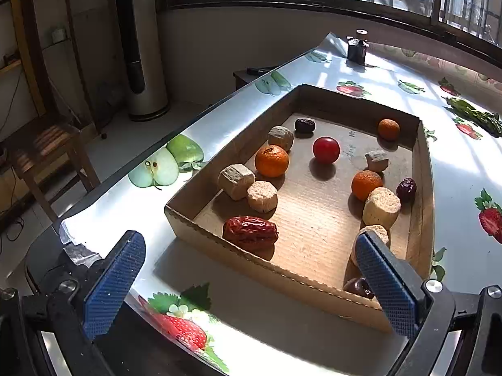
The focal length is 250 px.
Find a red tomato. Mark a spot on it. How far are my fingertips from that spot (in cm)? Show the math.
Where the fingertips would meet: pixel (250, 223), depth ≈ 13.1 cm
Red tomato: pixel (326, 149), depth ≈ 26.5 cm
Forward = object depth − fingertip depth = 26.5 − 13.1 = 13.4 cm
Right of the fingertips ≈ 8.3 cm
Down from the fingertips ≈ -4.5 cm
Straight-line distance = √(forward² + right² + down²) = √(13.4² + 8.3² + (-4.5)²) = 16.4 cm
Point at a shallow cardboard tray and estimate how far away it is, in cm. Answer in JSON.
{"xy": [187, 206], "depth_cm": 21.2}
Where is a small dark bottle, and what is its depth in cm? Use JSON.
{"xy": [358, 48], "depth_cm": 61.8}
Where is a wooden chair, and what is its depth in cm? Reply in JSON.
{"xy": [49, 149], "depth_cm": 80.8}
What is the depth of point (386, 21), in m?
1.044
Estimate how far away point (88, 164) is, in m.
0.996
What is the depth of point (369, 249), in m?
0.090
